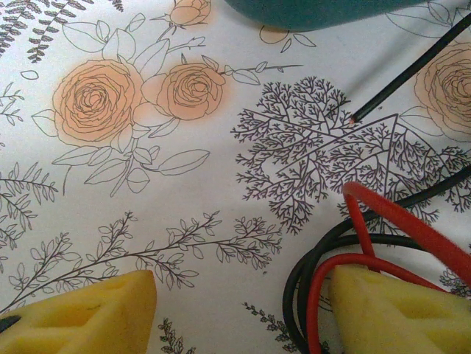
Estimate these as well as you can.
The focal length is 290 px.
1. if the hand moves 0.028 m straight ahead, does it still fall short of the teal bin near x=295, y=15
Yes
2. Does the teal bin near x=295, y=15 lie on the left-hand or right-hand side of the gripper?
right
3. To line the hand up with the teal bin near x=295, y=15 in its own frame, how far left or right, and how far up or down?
Right by 0.019 m, up by 0.080 m
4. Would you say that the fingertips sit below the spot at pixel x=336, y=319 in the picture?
No
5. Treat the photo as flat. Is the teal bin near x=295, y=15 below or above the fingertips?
Above
